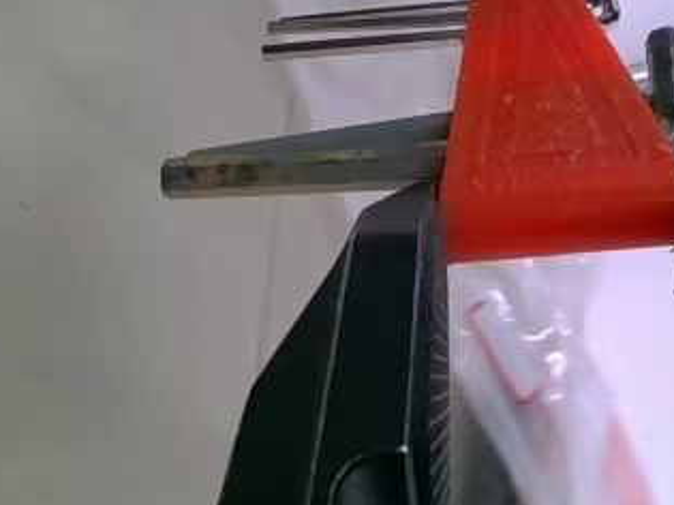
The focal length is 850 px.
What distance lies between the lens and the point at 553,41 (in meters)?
0.110

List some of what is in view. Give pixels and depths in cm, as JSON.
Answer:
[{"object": "hex key holder", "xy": [559, 125], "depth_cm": 9.8}]

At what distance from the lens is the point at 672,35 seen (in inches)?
5.00

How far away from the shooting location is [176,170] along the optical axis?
10.7 centimetres

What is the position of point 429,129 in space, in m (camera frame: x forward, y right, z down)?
(0.112, 0.012, -0.017)

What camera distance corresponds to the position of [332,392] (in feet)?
0.219

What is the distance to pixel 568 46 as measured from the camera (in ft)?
0.357

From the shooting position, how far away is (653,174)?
8.9 cm

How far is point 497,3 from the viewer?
0.119 m

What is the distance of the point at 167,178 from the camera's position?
108 mm
